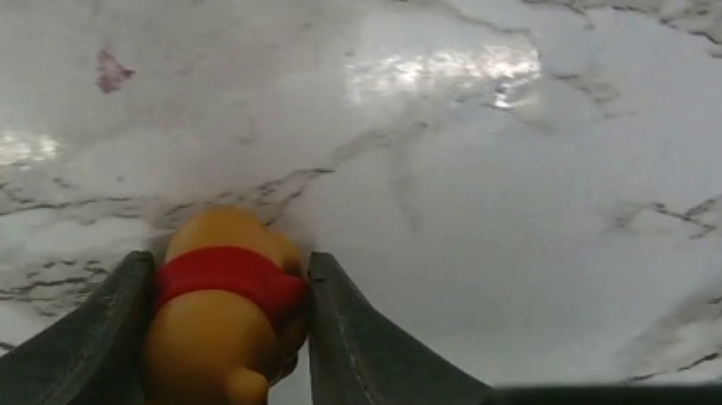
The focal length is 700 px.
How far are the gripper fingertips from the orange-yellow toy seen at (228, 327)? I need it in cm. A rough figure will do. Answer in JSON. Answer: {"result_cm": 3}
